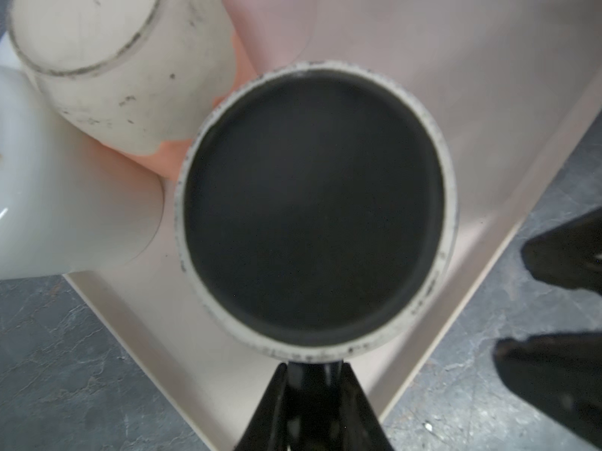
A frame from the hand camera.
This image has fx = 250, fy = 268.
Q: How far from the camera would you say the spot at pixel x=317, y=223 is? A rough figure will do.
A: 69 millimeters
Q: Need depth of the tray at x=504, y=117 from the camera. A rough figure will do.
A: 154 millimeters
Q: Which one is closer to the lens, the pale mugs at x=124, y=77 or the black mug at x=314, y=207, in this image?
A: the black mug
